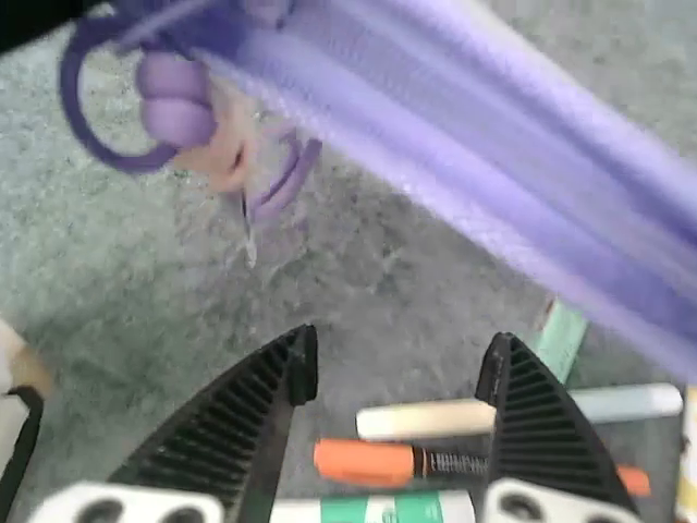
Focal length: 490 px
| range to the green-labelled stick at column 381, row 508 | 19.5 cm. |
| the point at column 36, row 116 depth from viewpoint | 24.6 cm. |
| camera depth of the point at column 269, row 373 | 11.0 cm. |
| distance camera to the cream pen at column 430, row 418 | 21.1 cm. |
| the point at column 87, row 65 z distance from camera | 25.5 cm. |
| the orange-capped marker at column 365, row 461 distance from lens | 20.2 cm. |
| d_depth(the point at column 119, row 131, the point at column 38, row 424) | 3.3 cm. |
| est. distance the green-labelled stick at column 381, row 508 to the cream pen at column 430, row 418 | 4.0 cm. |
